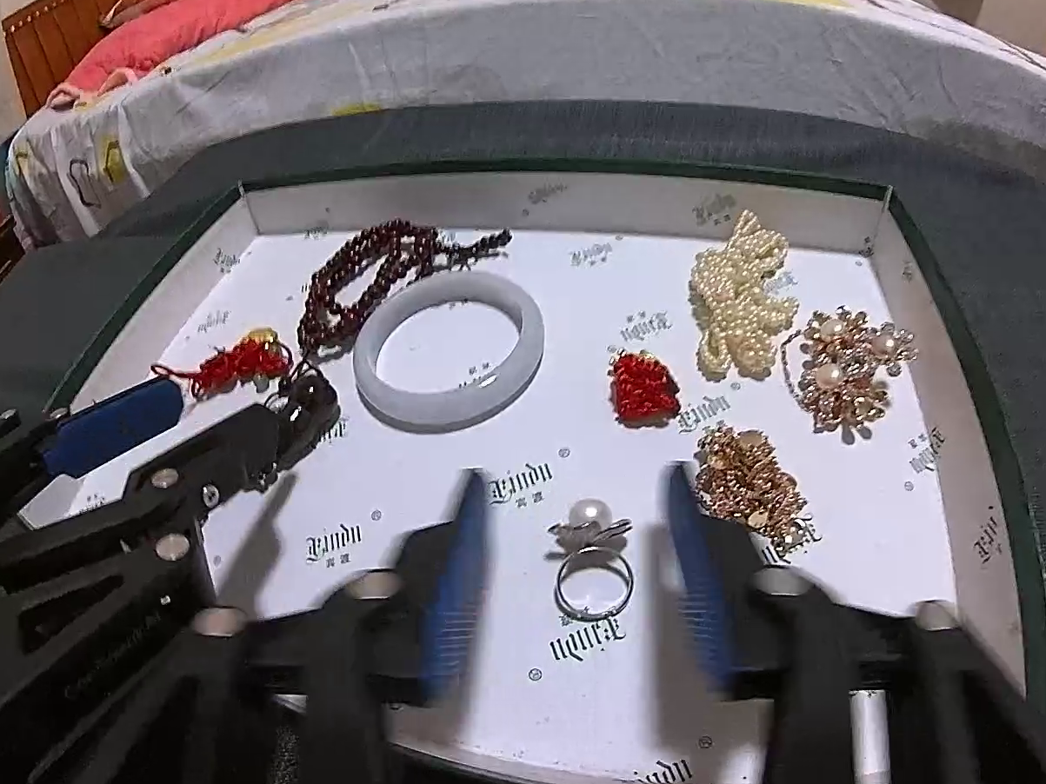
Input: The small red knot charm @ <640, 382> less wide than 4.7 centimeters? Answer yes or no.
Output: yes
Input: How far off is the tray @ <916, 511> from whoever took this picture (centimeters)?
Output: 13.0 centimeters
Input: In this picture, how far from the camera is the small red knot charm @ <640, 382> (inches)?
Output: 6.3 inches
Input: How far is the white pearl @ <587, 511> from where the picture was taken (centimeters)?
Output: 14.1 centimeters
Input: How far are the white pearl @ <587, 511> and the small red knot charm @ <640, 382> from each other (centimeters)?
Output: 4.2 centimeters
